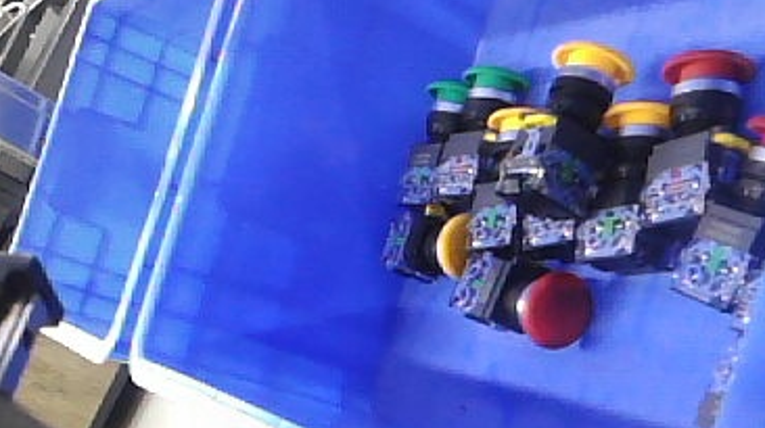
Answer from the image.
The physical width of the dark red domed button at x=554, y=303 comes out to 3.6 centimetres.
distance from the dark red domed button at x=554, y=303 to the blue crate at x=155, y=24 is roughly 64.3 centimetres
